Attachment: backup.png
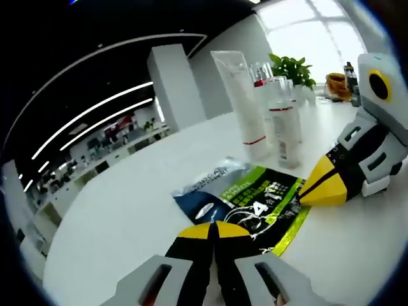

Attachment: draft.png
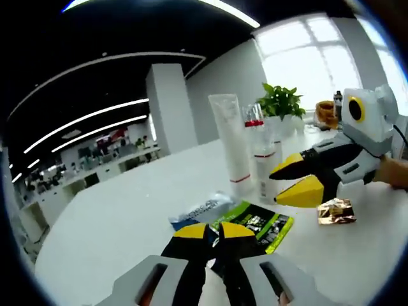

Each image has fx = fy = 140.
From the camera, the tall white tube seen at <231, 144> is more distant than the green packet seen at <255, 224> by 7.1 cm.
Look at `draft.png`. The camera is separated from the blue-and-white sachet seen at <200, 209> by 23.1 cm.
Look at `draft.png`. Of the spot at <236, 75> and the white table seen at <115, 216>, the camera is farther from the spot at <236, 75>.
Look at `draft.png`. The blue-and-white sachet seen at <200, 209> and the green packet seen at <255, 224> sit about 10.4 cm from each other.
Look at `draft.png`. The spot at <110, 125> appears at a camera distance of 380.3 cm.
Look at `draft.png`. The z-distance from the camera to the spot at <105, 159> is 308.7 cm.
